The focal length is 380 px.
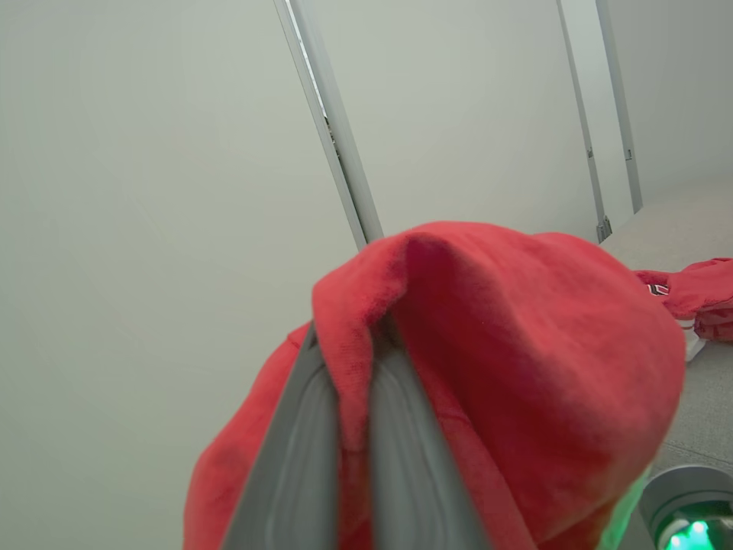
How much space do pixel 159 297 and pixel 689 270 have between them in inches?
27.91

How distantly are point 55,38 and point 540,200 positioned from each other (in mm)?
1229

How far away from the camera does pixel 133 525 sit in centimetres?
53.8

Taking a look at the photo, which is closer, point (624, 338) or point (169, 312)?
point (624, 338)

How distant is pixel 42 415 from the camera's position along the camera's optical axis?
1.544 ft

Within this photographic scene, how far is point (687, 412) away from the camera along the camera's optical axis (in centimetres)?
38.1

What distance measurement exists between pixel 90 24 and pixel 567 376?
691 millimetres

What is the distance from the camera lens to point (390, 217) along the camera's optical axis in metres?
0.825

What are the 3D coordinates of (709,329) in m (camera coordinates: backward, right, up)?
(-0.424, 0.400, -0.064)

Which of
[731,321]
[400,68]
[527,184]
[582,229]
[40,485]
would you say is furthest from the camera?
[582,229]

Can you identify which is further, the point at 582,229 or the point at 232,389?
the point at 582,229

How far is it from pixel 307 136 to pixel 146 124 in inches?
10.66

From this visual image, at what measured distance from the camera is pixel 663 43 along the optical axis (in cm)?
98.6

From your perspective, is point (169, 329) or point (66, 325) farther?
point (169, 329)

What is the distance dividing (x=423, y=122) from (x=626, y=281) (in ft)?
2.719

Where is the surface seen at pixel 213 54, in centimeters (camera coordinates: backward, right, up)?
(-58.5, -24.9, 35.9)

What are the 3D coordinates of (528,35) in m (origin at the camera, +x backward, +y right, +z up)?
(-1.122, 0.507, 0.747)

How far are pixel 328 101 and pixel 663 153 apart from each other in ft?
3.497

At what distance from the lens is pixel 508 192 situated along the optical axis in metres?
1.088

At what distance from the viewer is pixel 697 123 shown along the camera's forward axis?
1.009 meters

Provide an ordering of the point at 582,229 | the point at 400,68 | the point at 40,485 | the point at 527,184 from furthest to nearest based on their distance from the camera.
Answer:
the point at 582,229 > the point at 527,184 > the point at 400,68 > the point at 40,485

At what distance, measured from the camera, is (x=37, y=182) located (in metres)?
0.459

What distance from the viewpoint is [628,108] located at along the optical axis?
113.1cm
